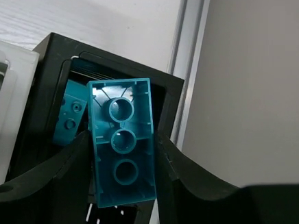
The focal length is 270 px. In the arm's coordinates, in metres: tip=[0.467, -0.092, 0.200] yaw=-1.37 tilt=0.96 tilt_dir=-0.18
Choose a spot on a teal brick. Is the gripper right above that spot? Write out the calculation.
Teal brick: pixel (121, 142)
Where the gripper would land: (123, 137)
Error right in the image ≈ -0.004 m
Error up in the image ≈ -0.001 m
Image right, in the arm's axes = (cos(yaw), sin(yaw)) = (cos(-1.37), sin(-1.37)) = (0.199, -0.980)
Image up, in the arm's axes = (-sin(yaw), cos(yaw)) = (0.980, 0.199)
Move = error right × image right + error up × image up = -0.004 × (0.199, -0.980) + (-0.001) × (0.980, 0.199) = (-0.002, 0.004) m
New position = tip + move = (0.467, -0.092) + (-0.002, 0.004) = (0.465, -0.088) m
Distance to move = √((-0.002)² + 0.004²) = 0.004 m
Lined up (within 0.02 m)? 0.004 < 0.02, so yes
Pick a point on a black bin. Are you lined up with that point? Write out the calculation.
Black bin: pixel (50, 48)
Where the gripper would land: (123, 137)
Error right in the image ≈ -0.031 m
Error up in the image ≈ 0.053 m
Image right, in the arm's axes = (cos(yaw), sin(yaw)) = (cos(-1.37), sin(-1.37)) = (0.199, -0.980)
Image up, in the arm's axes = (-sin(yaw), cos(yaw)) = (0.980, 0.199)
Move = error right × image right + error up × image up = -0.031 × (0.199, -0.980) + 0.053 × (0.980, 0.199) = (0.046, 0.041) m
New position = tip + move = (0.467, -0.092) + (0.046, 0.041) = (0.513, -0.051) m
Distance to move = √(0.046² + 0.041²) = 0.062 m
Lined up (within 0.02 m)? 0.062 ≥ 0.02, so no
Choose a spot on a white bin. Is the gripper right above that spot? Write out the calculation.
White bin: pixel (5, 108)
Where the gripper would land: (123, 137)
Error right in the image ≈ -0.058 m
Error up in the image ≈ 0.017 m
Image right, in the arm's axes = (cos(yaw), sin(yaw)) = (cos(-1.37), sin(-1.37)) = (0.199, -0.980)
Image up, in the arm's axes = (-sin(yaw), cos(yaw)) = (0.980, 0.199)
Move = error right × image right + error up × image up = -0.058 × (0.199, -0.980) + 0.017 × (0.980, 0.199) = (0.005, 0.060) m
New position = tip + move = (0.467, -0.092) + (0.005, 0.060) = (0.472, -0.032) m
Distance to move = √(0.005² + 0.060²) = 0.060 m
Lined up (within 0.02 m)? 0.060 ≥ 0.02, so no
